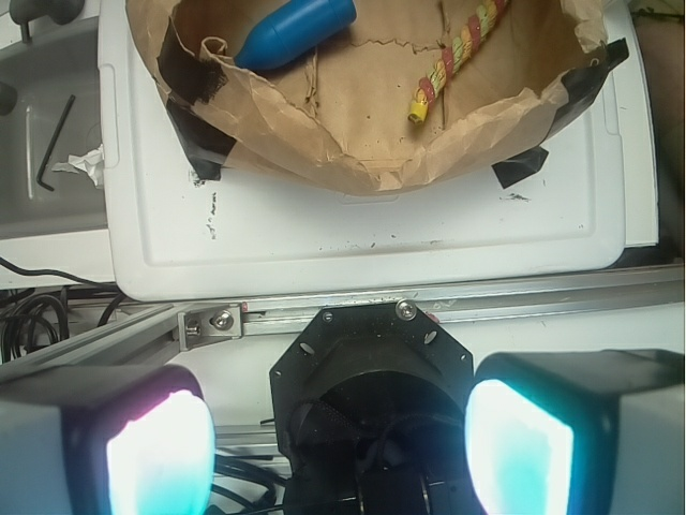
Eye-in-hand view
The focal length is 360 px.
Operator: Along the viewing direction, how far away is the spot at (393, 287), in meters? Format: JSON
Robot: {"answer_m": 0.270}
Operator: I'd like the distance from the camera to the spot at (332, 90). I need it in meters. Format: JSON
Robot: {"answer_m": 0.258}
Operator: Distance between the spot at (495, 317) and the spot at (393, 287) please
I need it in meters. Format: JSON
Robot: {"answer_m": 0.083}
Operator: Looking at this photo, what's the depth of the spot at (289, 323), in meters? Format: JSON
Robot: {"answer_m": 0.274}
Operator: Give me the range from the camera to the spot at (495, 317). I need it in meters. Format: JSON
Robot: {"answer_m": 0.269}
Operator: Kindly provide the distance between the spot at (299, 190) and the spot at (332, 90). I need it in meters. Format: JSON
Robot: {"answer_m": 0.077}
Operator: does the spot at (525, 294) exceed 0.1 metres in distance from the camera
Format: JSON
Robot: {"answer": true}
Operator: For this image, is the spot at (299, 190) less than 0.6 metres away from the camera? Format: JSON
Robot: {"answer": true}
